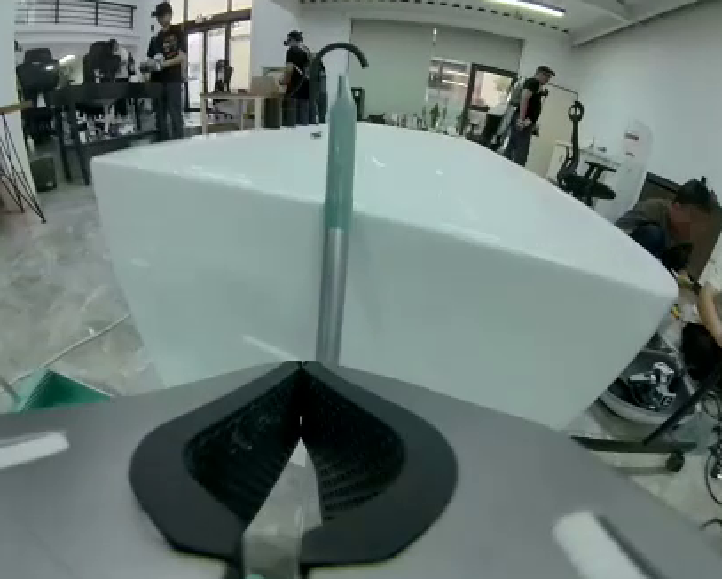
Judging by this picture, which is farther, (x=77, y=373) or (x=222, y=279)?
(x=77, y=373)

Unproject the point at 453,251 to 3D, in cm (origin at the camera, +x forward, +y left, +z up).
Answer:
(17.1, -5.9, 2.3)

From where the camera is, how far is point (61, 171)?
1.373 metres

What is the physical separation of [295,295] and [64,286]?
1.132 metres

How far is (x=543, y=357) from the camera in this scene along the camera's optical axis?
8.06 inches

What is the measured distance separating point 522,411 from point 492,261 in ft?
0.559

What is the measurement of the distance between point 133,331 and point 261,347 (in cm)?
66.6

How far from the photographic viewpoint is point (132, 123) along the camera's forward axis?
5.481 feet

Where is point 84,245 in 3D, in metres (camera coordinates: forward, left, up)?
(0.866, 1.311, 0.154)

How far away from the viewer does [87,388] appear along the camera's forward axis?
1.452 ft

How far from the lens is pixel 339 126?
0.129m

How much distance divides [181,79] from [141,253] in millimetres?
2789

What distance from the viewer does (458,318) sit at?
19.9 centimetres

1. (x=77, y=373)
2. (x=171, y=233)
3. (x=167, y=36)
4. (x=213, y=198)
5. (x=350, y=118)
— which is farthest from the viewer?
(x=167, y=36)

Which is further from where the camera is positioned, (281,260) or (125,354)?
(125,354)

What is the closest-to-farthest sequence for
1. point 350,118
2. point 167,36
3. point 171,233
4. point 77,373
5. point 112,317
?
point 350,118
point 171,233
point 77,373
point 112,317
point 167,36

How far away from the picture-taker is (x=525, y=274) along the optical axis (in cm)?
16.9

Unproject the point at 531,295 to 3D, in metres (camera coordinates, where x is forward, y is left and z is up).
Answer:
(0.177, -0.117, -0.007)

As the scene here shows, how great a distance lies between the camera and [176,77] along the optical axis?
166.6 cm

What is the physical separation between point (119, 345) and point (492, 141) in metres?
5.334

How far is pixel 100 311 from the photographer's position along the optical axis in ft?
2.118

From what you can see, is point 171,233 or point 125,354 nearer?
point 171,233

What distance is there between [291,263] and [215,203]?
8.6 centimetres
